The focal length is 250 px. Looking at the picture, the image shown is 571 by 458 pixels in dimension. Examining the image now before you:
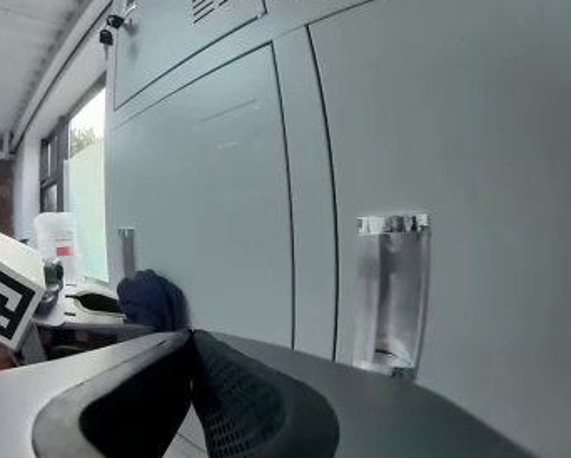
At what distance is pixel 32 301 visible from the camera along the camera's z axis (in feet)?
0.411

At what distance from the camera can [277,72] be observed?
0.602 feet

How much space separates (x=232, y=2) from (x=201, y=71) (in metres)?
0.078

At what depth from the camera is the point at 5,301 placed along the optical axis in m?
0.111

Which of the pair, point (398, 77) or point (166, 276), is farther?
point (166, 276)

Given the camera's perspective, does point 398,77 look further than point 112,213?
No

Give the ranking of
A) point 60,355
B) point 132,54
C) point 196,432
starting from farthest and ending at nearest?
1. point 132,54
2. point 196,432
3. point 60,355

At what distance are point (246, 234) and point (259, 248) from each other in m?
0.016

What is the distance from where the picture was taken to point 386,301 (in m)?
0.166

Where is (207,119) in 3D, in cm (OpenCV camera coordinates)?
(-6.8, -10.4, 21.6)

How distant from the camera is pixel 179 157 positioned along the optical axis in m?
0.235

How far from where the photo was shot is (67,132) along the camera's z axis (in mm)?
2080

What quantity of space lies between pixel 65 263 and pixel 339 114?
5.462 feet

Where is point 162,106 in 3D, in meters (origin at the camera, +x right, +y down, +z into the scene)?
(-0.131, -0.141, 0.241)

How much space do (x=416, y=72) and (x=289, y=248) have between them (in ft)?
0.475

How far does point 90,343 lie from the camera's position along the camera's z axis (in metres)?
0.174

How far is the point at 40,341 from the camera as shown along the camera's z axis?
135mm

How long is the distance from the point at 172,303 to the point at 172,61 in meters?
0.274

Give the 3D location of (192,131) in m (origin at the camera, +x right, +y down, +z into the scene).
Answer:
(-0.087, -0.097, 0.225)

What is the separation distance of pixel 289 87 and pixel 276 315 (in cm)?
17.5

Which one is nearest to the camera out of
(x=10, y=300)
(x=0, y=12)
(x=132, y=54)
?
(x=10, y=300)

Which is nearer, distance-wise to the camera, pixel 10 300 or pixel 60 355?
pixel 10 300

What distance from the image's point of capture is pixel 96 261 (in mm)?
1847
